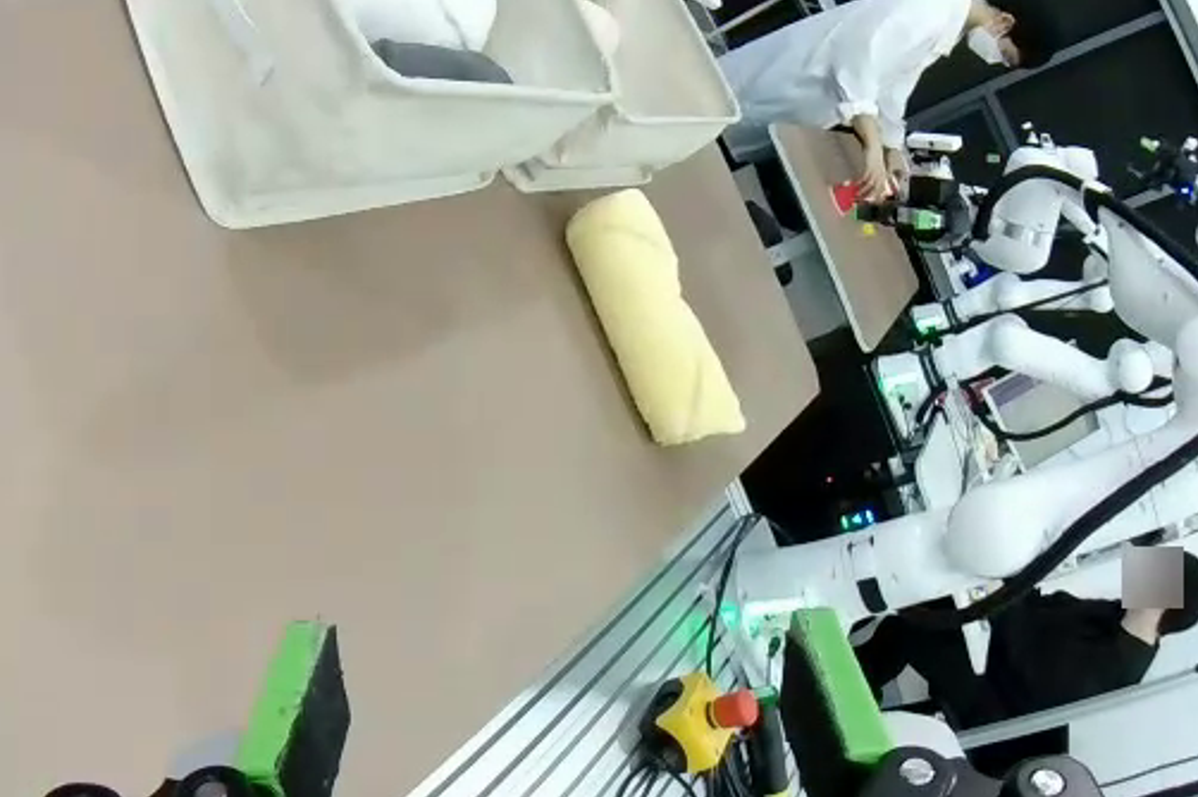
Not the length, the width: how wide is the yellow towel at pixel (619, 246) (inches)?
2.7 in
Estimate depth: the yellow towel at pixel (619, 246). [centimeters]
68.8 cm
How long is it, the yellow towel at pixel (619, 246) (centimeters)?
21.2 cm
